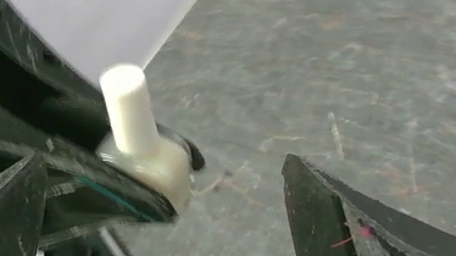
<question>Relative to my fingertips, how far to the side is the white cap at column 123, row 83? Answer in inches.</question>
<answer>Around 0.6 in left.</answer>
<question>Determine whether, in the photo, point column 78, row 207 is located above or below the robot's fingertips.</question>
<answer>In the photo, point column 78, row 207 is below the robot's fingertips.</answer>
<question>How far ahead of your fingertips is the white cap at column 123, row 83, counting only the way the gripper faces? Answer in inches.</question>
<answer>Roughly 1.1 in.</answer>
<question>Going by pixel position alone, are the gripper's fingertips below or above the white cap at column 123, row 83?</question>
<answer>The gripper's fingertips appear below the white cap at column 123, row 83 in the frame.</answer>
